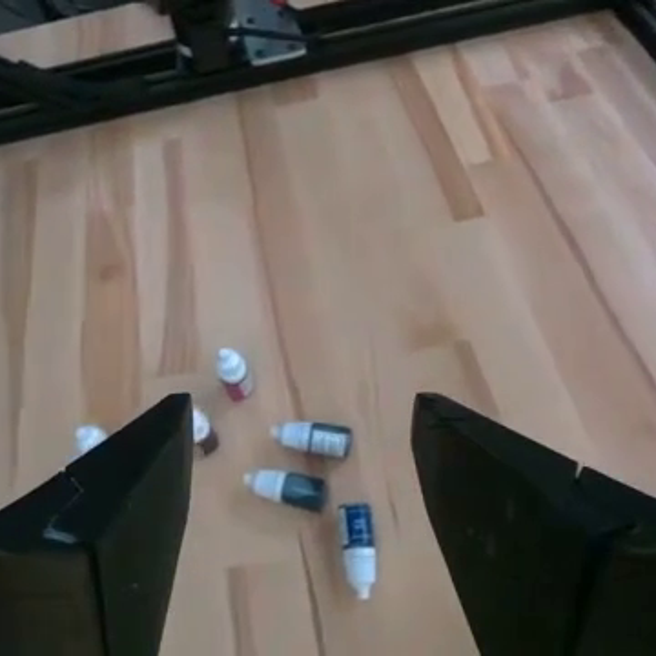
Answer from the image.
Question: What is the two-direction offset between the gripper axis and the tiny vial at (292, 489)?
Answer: 0.8 cm to the right, then 15.0 cm down

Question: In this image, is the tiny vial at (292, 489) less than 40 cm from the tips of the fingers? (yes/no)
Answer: Yes

